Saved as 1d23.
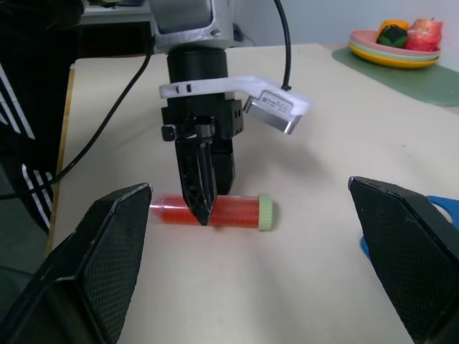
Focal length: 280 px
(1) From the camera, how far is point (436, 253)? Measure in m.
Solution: approximately 0.060 metres
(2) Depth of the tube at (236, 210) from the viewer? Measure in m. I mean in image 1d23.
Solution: approximately 0.249 metres
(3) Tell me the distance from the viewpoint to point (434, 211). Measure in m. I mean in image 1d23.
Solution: approximately 0.068 metres
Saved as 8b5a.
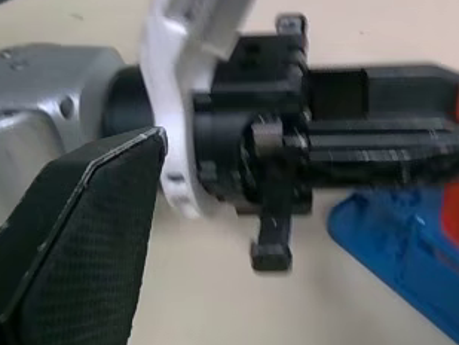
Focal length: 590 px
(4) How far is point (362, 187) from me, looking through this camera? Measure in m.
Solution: approximately 0.187 metres
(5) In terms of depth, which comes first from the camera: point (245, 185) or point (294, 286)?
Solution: point (245, 185)
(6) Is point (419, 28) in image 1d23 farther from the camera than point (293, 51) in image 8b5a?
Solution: yes
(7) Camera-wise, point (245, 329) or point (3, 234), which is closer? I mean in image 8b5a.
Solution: point (3, 234)
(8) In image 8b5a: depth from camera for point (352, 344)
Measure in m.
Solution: approximately 0.242 metres
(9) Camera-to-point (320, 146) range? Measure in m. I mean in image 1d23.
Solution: approximately 0.371 metres
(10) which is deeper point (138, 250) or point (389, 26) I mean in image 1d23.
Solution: point (389, 26)
